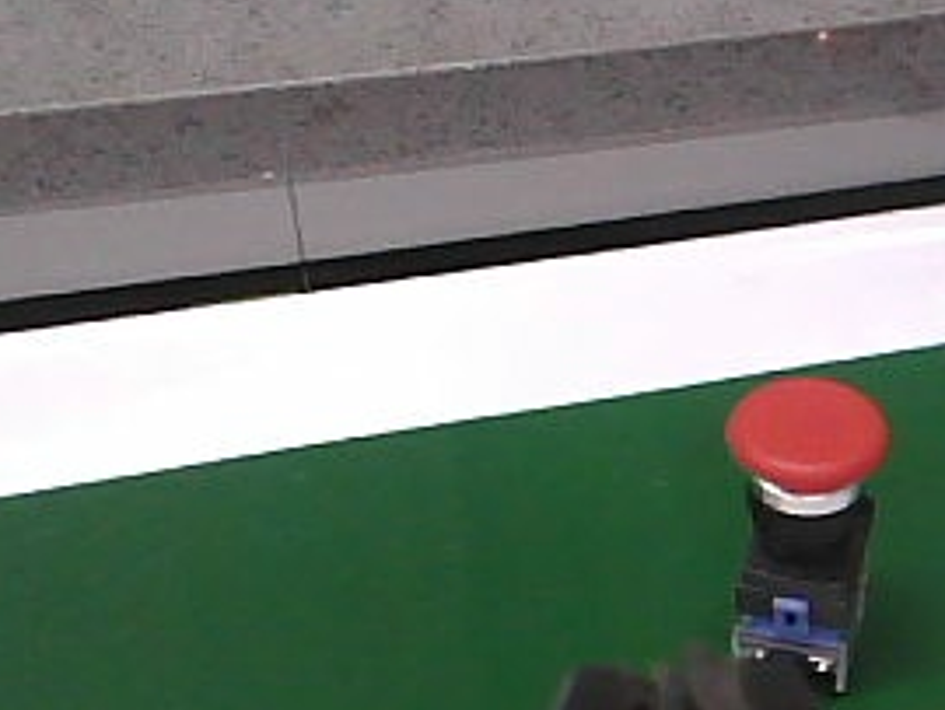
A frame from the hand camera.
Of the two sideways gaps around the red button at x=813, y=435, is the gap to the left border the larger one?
yes
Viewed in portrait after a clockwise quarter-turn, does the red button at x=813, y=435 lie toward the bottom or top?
bottom
